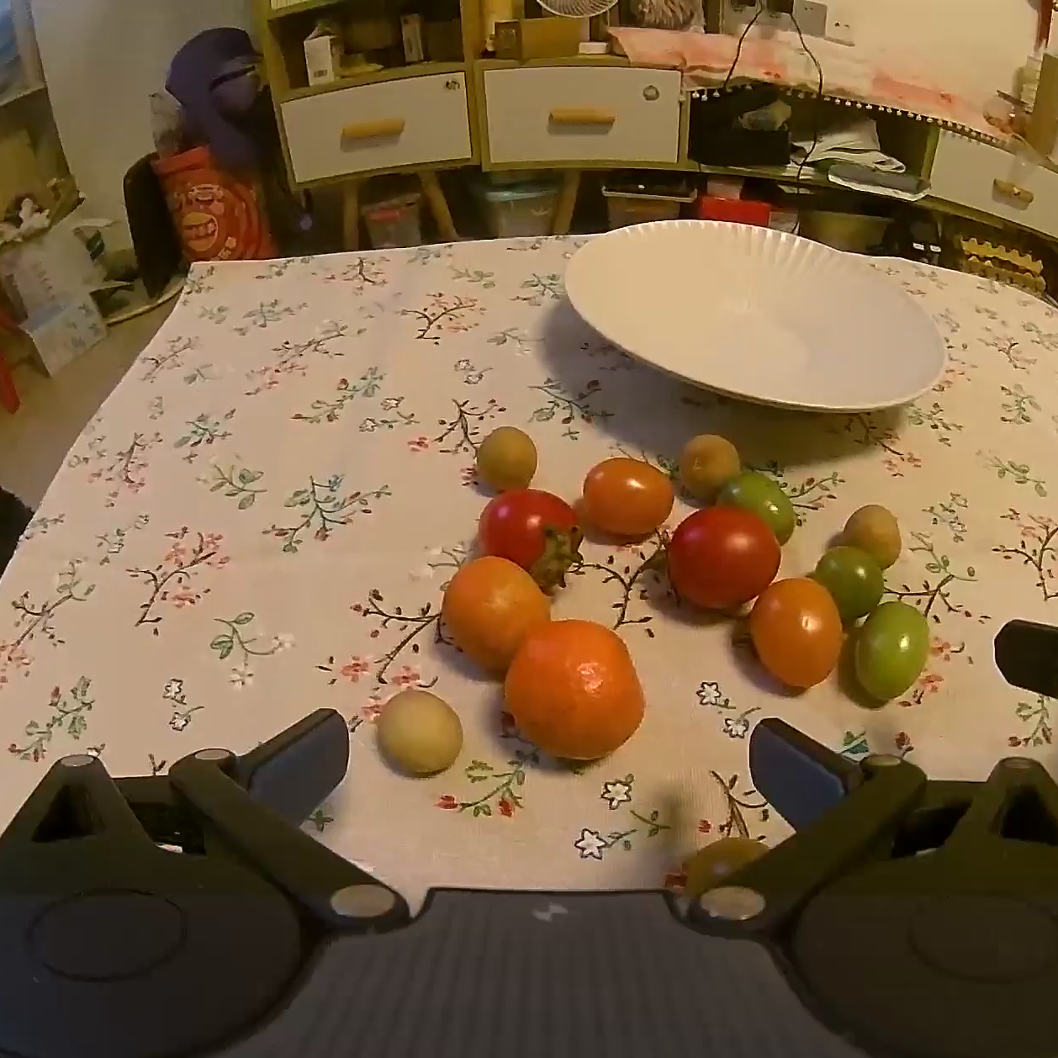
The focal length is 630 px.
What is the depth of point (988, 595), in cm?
22.0
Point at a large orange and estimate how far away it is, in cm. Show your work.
Position in the image: (569, 692)
Edge pixels: (547, 623), (594, 758)
Apparent span = √((594 − 547)² + (758 − 623)²) = 143 px
Physical span ≈ 4.2 cm
Distance from the camera = focal length × physical span ÷ apparent span = 630 × 4.2 ÷ 143 = 18.5 cm
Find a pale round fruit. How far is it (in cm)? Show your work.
Position in the image: (420, 737)
Edge pixels: (387, 702), (450, 765)
Apparent span = √((450 − 387)² + (765 − 702)²) = 89 px
Physical span ≈ 2.8 cm
Distance from the camera = focal length × physical span ÷ apparent span = 630 × 2.8 ÷ 89 = 19.8 cm
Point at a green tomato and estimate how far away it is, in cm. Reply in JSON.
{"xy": [892, 639], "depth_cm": 19.1}
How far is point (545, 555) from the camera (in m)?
0.216
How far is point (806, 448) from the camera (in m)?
0.273
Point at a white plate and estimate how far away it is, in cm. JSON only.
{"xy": [737, 309], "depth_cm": 34.5}
